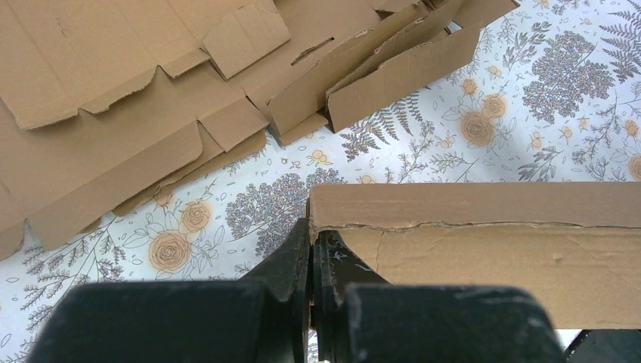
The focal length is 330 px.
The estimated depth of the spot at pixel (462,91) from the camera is 0.397 metres.
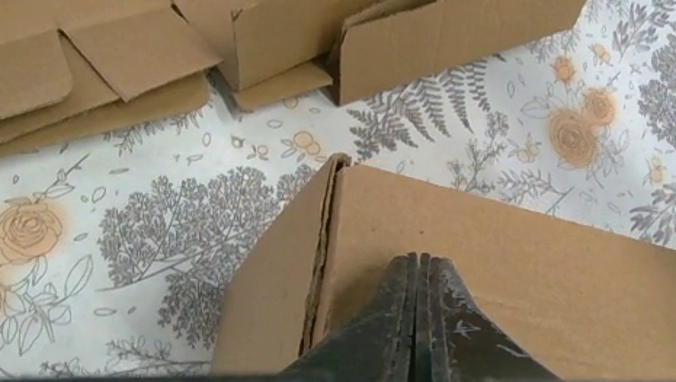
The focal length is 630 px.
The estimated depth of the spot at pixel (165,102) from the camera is 0.326 metres.
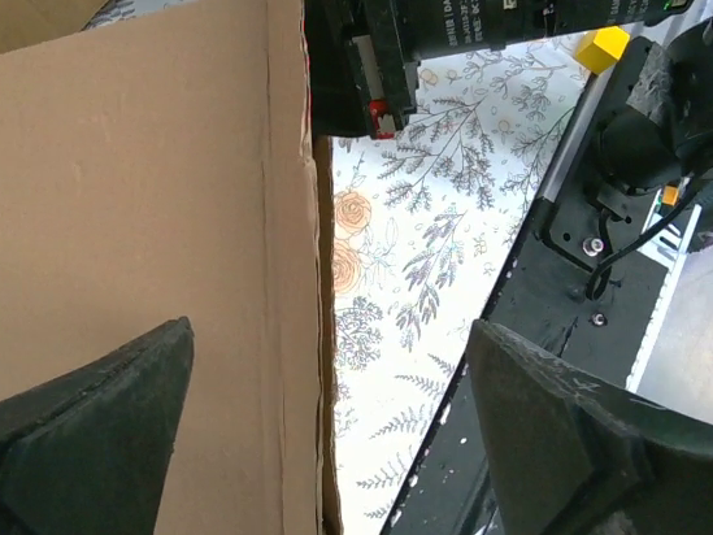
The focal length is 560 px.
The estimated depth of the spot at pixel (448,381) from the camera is 0.382 metres.
